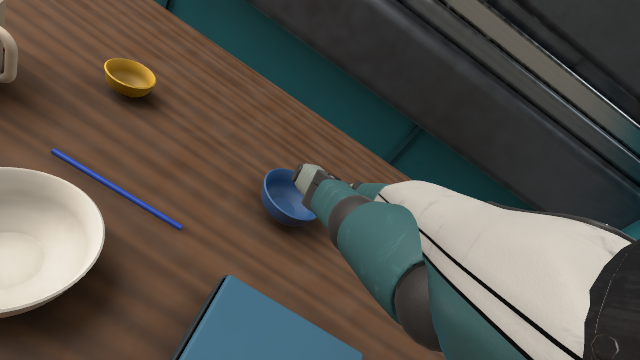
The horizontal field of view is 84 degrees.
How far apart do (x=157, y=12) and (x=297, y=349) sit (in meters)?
0.741

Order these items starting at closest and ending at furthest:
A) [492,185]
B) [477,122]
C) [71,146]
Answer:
[71,146] → [477,122] → [492,185]

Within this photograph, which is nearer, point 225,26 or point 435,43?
point 435,43

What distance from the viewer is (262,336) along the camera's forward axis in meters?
0.341

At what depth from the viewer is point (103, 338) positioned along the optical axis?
0.323m

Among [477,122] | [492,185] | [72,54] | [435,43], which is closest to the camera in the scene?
[72,54]

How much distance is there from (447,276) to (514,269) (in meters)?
0.014

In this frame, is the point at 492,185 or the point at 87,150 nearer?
the point at 87,150

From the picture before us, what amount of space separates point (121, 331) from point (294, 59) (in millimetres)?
989

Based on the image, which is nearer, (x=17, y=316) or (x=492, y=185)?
(x=17, y=316)

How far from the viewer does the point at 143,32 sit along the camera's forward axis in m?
0.685

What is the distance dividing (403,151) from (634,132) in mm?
698

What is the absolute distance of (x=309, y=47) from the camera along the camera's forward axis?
1.131 m

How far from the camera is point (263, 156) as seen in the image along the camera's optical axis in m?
0.627

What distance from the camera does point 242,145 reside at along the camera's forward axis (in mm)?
616

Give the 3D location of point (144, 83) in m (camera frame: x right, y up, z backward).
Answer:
(-0.277, 0.152, -0.565)

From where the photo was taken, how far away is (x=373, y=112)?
3.930ft

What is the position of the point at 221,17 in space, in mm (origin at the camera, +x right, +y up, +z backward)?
(-314, 519, -1142)

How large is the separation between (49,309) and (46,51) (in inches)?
15.56

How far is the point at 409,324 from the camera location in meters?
0.084

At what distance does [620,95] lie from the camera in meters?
1.258

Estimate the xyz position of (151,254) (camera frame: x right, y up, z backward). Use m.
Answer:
(-0.188, -0.083, -0.400)

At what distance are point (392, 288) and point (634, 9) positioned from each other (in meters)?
1.144
